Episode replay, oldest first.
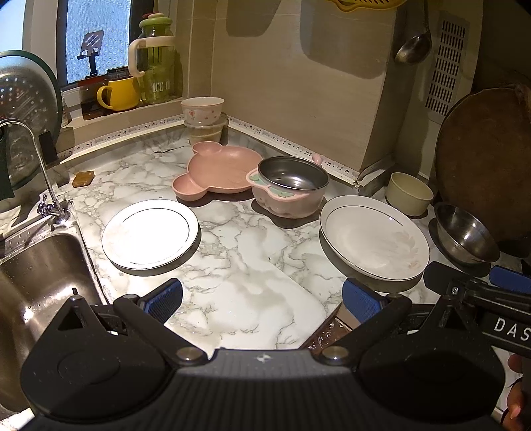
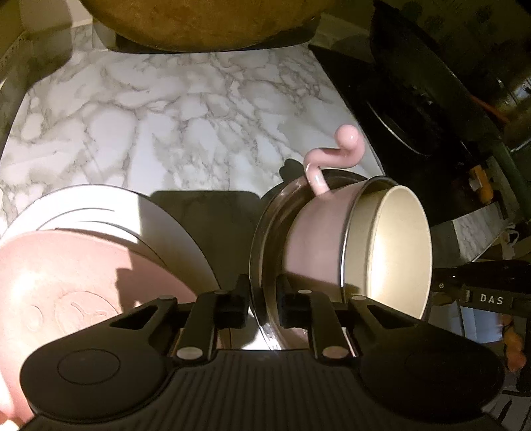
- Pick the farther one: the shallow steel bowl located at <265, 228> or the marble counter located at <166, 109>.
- the marble counter
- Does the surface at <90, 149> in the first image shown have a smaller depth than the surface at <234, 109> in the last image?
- no
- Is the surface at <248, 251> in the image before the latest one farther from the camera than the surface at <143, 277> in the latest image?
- yes
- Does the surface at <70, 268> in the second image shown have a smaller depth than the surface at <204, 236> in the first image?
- yes
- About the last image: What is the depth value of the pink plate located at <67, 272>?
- 12.9 cm
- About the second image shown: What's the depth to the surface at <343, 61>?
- 42.2 cm
